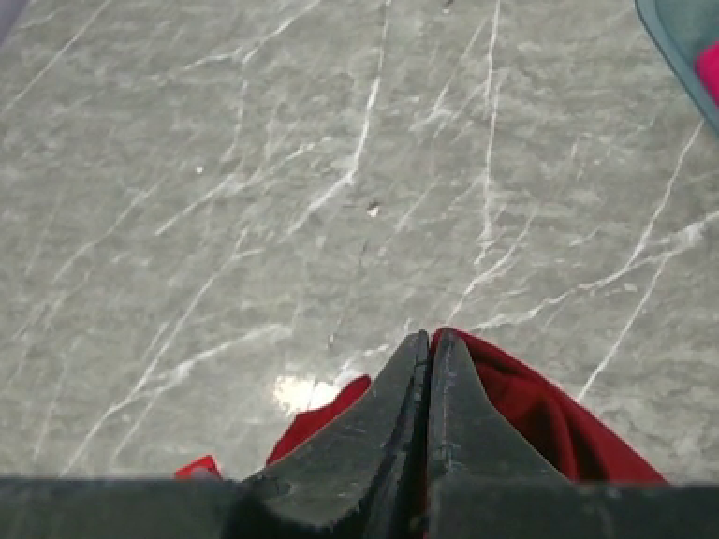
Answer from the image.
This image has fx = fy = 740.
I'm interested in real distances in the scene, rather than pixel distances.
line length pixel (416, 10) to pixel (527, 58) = 0.120 meters
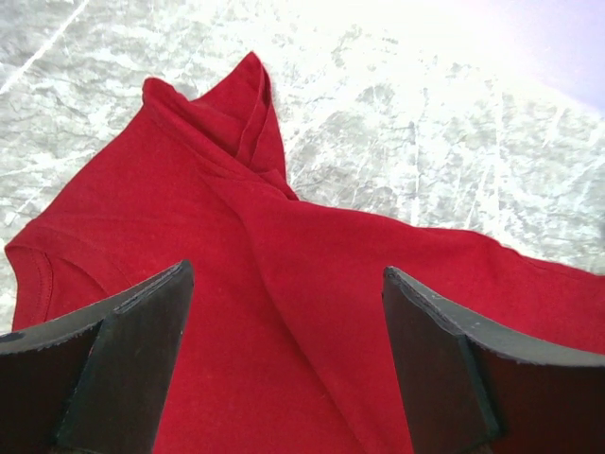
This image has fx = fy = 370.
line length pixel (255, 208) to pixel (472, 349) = 0.246 meters
